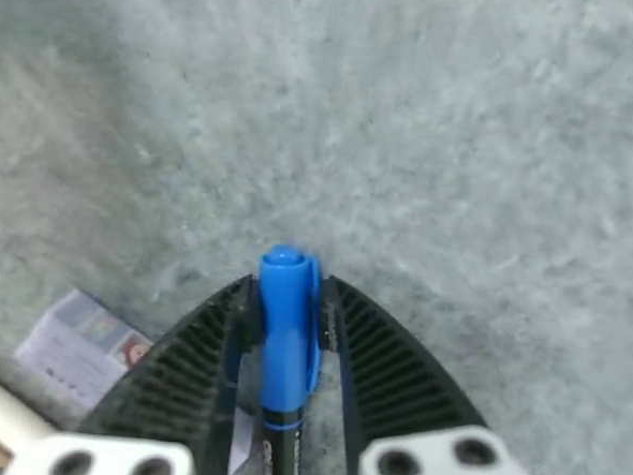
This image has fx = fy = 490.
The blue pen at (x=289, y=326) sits 11.5 cm from the camera.
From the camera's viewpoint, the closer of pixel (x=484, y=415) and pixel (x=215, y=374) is pixel (x=215, y=374).
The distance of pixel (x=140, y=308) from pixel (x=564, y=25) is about 11.9 cm.
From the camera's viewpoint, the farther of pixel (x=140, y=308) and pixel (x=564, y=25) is pixel (x=140, y=308).
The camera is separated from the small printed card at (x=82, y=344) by 11.5 cm.
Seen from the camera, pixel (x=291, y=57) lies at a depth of 10.7 cm.
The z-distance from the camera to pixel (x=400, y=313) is 12.3 cm.
